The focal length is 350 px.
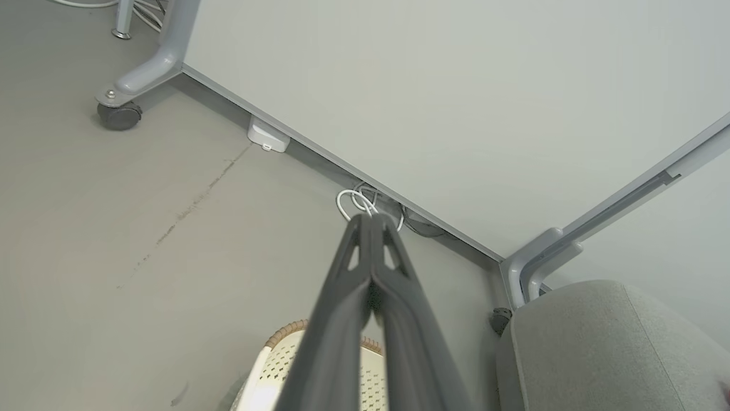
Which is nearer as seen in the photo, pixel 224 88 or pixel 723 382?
pixel 723 382

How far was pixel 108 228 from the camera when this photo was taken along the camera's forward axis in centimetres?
50.9

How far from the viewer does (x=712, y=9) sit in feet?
1.681

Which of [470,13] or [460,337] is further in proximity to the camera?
[460,337]

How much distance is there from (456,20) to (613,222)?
608mm

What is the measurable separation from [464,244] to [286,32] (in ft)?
2.364

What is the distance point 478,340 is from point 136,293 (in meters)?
0.677

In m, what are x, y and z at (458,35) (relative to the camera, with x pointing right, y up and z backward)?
(0.168, 0.304, -0.605)

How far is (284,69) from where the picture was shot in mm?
693

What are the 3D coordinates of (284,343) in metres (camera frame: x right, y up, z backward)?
(-0.091, -0.159, -0.405)

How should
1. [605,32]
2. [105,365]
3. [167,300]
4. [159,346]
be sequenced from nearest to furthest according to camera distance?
[105,365] → [159,346] → [167,300] → [605,32]

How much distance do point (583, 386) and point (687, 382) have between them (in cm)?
13.0

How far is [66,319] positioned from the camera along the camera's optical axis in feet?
1.363

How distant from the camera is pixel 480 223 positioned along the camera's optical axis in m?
0.866

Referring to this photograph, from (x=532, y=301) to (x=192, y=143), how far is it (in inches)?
29.55

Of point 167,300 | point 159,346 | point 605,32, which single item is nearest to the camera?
point 159,346

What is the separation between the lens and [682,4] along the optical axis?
517 millimetres

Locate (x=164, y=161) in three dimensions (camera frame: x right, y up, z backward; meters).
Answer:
(-0.359, 0.079, -0.633)

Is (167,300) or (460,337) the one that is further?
(460,337)

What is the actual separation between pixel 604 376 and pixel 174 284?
25.07 inches

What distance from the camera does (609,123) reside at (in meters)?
0.658

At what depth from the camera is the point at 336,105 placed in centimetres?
72.4

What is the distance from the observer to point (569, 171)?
29.01 inches
